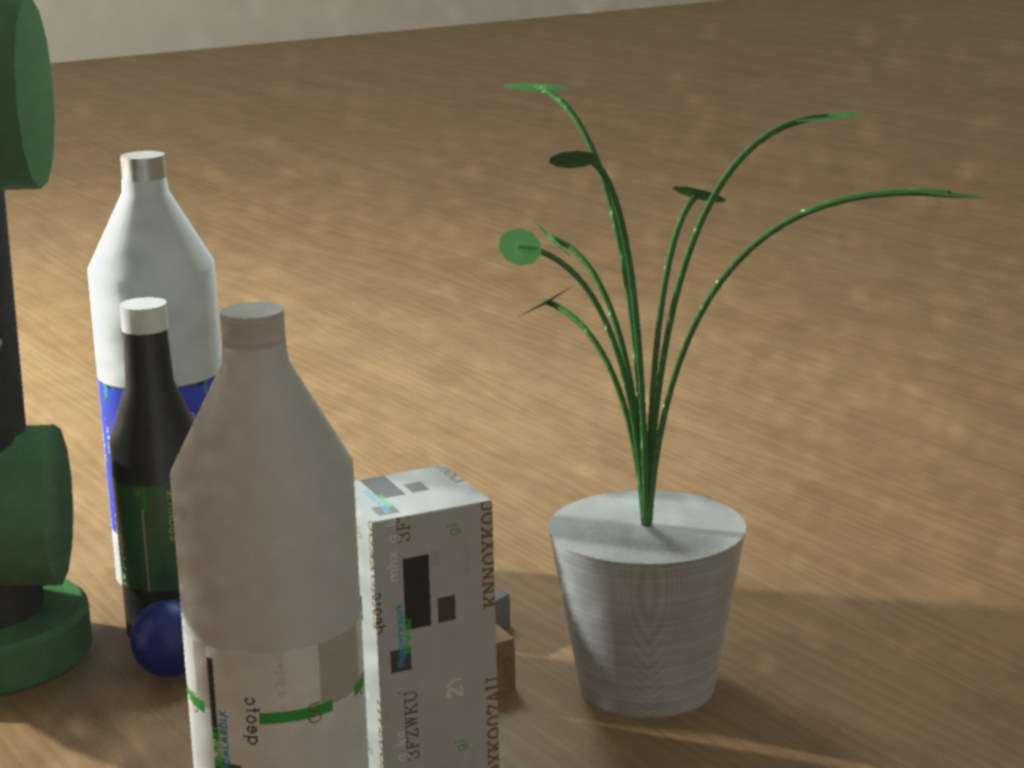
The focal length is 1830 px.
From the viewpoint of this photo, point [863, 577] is 1.32 metres away.
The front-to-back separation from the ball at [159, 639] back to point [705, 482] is 0.35 metres.
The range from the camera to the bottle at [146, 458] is 1.20 metres.
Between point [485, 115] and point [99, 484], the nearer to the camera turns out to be point [99, 484].
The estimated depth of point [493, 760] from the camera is 1.01 metres.
